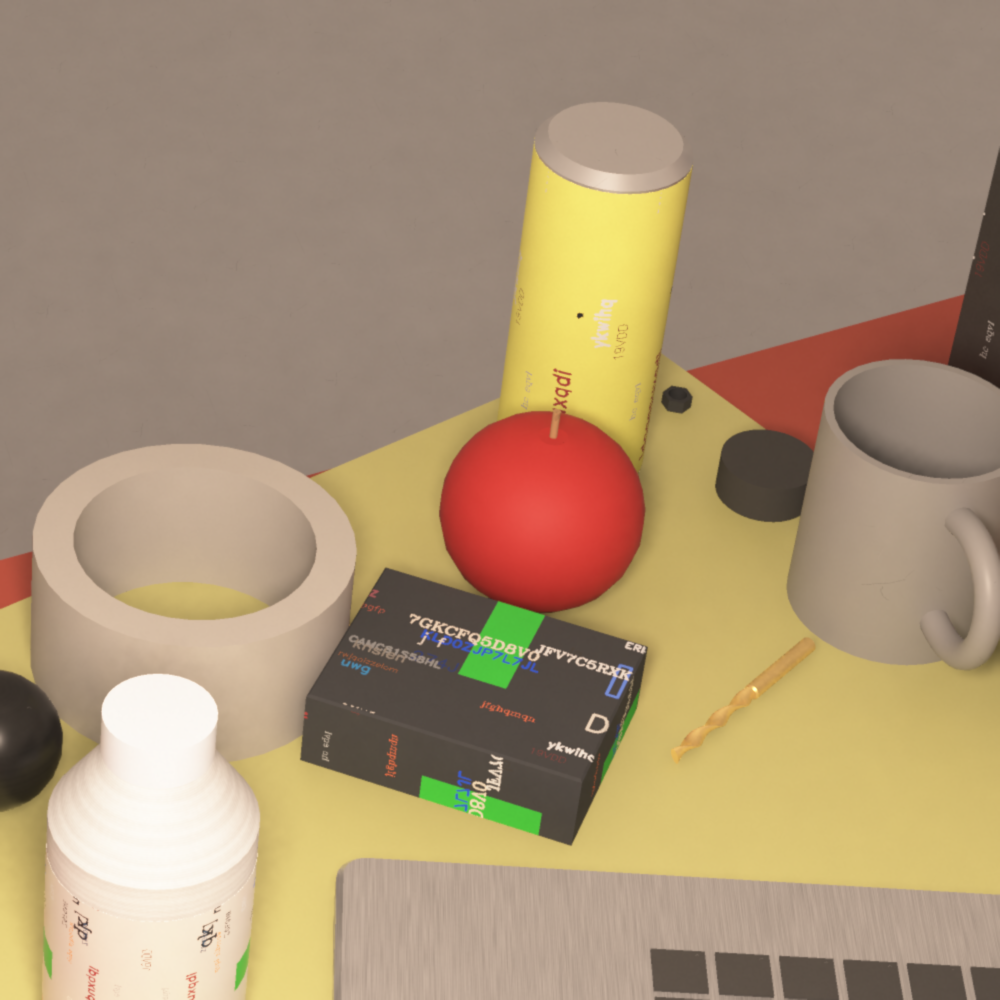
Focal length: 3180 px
- distance from camera to the bottle located at (x=150, y=856)?
[A] 824 millimeters
[B] 436 millimeters
- A
- The bottle located at (x=150, y=856) is how far from pixel (x=532, y=407)?
[A] 310 millimeters
[B] 477 millimeters
[C] 736 millimeters
- A
- Find the distance between the nut located at (x=676, y=399) and the camera.
[A] 2011 millimeters
[B] 1164 millimeters
[C] 674 millimeters
- B
